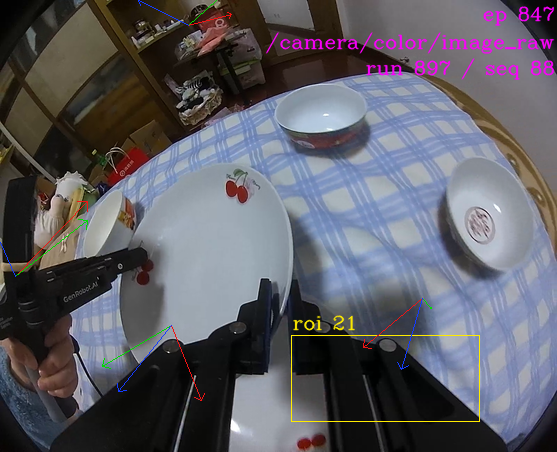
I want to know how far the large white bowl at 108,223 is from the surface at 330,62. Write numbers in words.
one hundred eighty-six centimetres
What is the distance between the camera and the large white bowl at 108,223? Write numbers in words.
thirty-two centimetres
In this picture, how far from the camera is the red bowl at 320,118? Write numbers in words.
twenty-six centimetres
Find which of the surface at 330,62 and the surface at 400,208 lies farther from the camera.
the surface at 330,62
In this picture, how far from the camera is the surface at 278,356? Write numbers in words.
sixteen centimetres
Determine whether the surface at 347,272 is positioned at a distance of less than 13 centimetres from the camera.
no
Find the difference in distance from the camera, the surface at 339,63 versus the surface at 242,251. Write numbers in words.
one hundred twelve centimetres
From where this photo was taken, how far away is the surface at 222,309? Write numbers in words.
sixteen centimetres
